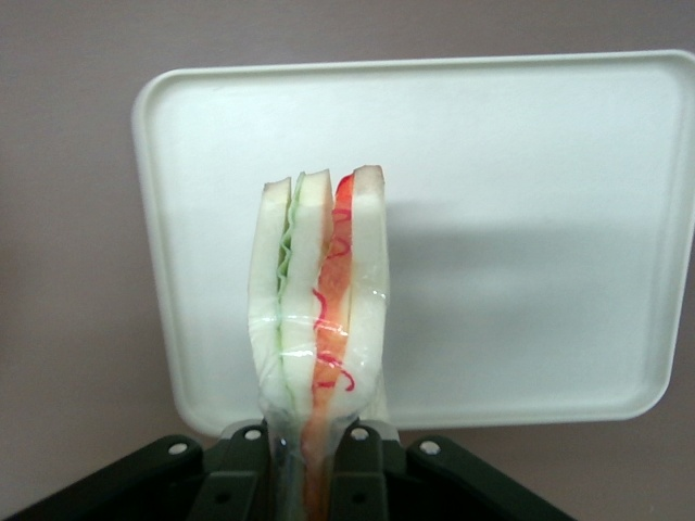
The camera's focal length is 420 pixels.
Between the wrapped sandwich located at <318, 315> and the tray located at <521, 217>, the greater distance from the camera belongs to the tray.
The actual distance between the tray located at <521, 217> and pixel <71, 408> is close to 0.379m.
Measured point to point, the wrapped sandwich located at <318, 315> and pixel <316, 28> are 0.220m apart.
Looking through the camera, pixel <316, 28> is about 0.271m away.
